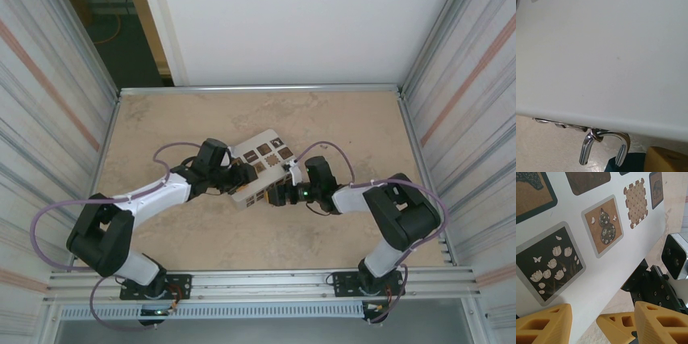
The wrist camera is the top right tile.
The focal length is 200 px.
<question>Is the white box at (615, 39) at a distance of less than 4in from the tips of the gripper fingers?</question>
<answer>yes</answer>
